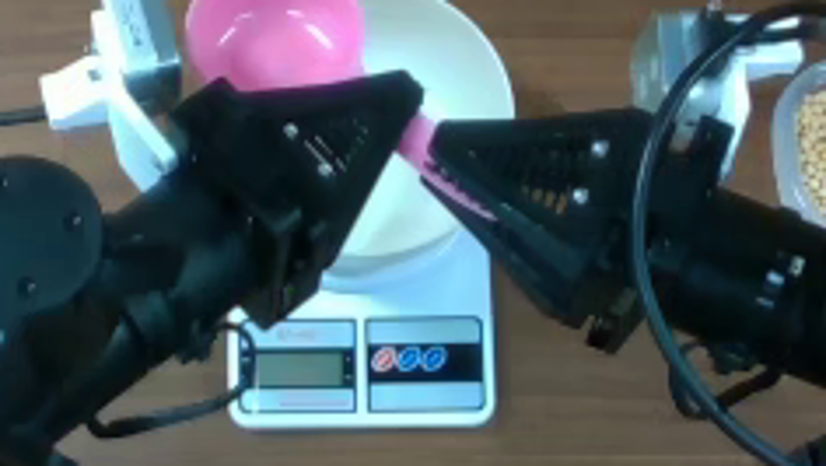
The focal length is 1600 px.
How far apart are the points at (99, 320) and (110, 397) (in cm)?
6.4
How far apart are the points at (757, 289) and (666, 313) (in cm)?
3.5
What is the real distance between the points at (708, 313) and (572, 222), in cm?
6.3
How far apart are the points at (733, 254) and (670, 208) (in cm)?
3.4
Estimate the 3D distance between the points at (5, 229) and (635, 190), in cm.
23.4
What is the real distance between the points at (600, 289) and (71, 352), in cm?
20.1
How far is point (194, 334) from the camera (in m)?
0.595
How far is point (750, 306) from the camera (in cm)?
59.1
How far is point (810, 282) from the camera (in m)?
0.587
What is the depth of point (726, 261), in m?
0.589
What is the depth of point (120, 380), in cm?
58.0
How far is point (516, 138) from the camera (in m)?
0.608
